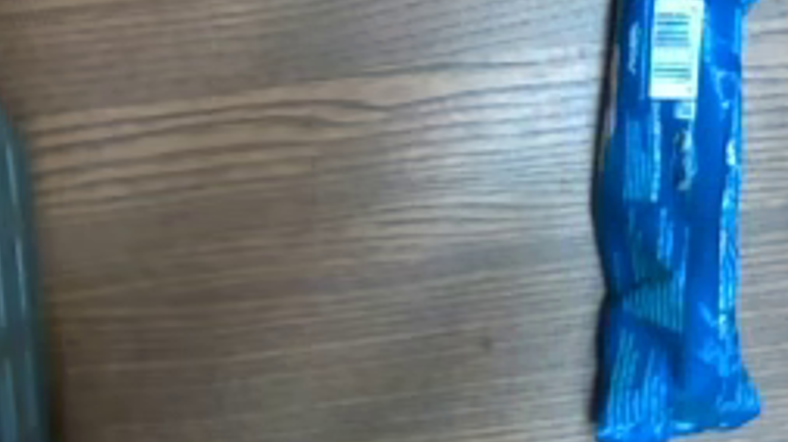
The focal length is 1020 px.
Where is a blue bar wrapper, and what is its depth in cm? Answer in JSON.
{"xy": [674, 387], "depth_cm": 36.7}
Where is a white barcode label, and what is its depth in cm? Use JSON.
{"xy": [674, 10], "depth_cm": 36.9}
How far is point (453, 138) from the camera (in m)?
0.39
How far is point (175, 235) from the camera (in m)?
0.38
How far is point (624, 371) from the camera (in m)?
0.37
